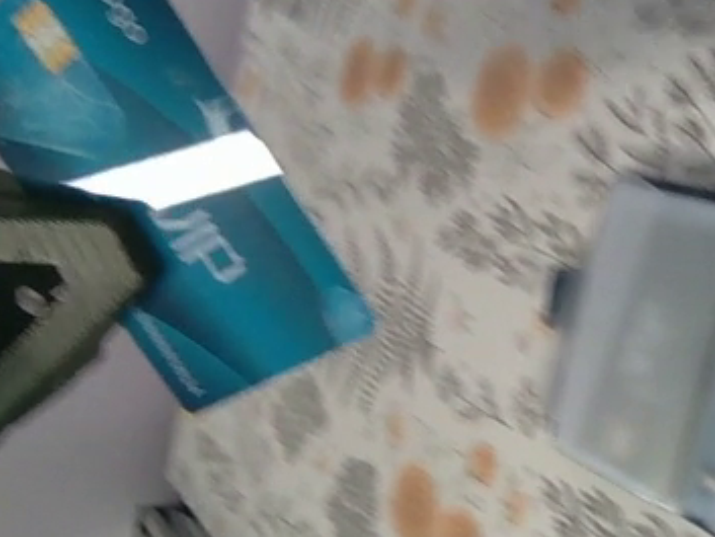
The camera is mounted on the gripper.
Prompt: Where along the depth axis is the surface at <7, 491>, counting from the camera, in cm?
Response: 71.4 cm.

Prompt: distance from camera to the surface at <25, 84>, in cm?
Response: 17.1 cm.

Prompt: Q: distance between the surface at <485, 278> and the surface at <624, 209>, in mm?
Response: 107 mm.

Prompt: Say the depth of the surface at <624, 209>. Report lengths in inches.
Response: 11.1 in.

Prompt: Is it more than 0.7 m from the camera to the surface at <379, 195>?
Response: No.

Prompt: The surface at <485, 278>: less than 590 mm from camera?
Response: Yes.

